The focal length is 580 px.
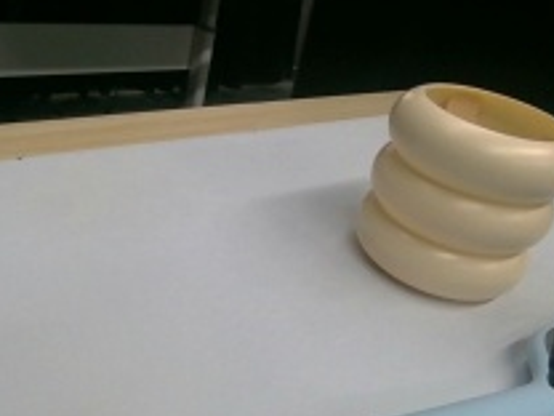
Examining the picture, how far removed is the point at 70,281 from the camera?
0.277 m

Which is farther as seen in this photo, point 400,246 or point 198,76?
point 198,76

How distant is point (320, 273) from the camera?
1.104ft

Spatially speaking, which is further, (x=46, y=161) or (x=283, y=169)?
(x=283, y=169)

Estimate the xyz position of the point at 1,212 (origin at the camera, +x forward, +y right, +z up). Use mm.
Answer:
(311, -155, -2)

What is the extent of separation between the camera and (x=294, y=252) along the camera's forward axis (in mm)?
348

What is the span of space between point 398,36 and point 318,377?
128.4cm

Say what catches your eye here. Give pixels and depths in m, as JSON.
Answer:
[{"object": "cream ringed holder", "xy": [467, 190], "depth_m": 0.303}]

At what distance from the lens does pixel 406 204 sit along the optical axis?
32.1cm

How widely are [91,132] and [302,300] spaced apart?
0.257 m

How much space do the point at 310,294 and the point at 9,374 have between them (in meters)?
0.159

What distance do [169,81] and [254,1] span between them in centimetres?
47.5

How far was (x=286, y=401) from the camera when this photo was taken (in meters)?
0.246

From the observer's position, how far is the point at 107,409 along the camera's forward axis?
0.219 meters

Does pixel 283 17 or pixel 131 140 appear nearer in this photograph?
pixel 131 140

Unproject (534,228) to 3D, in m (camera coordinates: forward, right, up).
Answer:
(0.319, 0.134, -0.011)

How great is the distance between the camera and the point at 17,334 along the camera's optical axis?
0.783 ft

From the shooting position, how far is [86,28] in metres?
1.682
